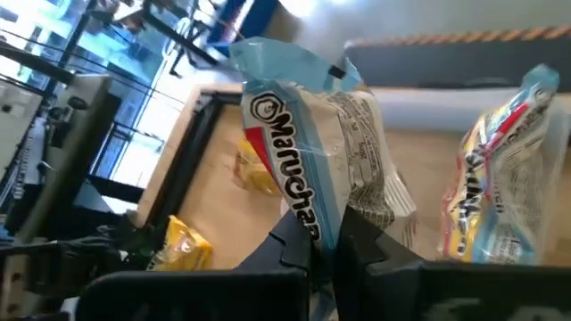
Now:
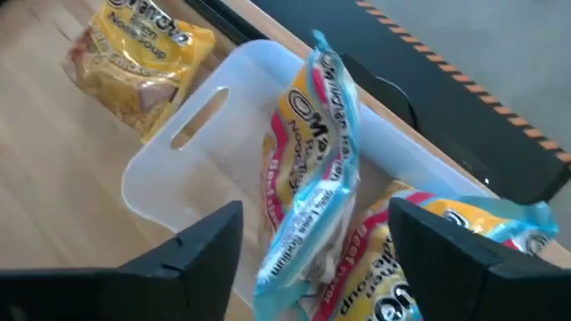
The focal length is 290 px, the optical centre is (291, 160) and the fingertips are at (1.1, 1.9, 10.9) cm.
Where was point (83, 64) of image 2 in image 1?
[241, 174]
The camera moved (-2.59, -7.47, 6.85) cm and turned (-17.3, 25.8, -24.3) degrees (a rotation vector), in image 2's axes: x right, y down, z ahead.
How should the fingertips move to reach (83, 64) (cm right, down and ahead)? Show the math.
Same point in image 1: (241, 174)
Lens distortion: small
With the camera's turn undone = (241, 174) rotated by (17.3, -25.8, 24.3) degrees = (100, 18)
Parallax in y = 18 - 64 = -46 px
Pixels from centre = 18 - 160 = -142 px
Depth = (focal length × move down - pixels from centre × move ahead) / parallax = (290 × (-7.47) - (-142) × 6.85) / (-46) = (-2166.3 - (-972.7)) / (-46) = -1193.6 / (-46) = 25.9 cm
Right of the camera ≈ -18.9 cm
Down from the camera ≈ -8.7 cm
Offset = (right, down, depth) - fingertips = (-18.9, -8.7, 25.9) - (1.1, 1.9, 10.9) = (-20.0, -10.6, 15.0) cm
Between the fingers? no
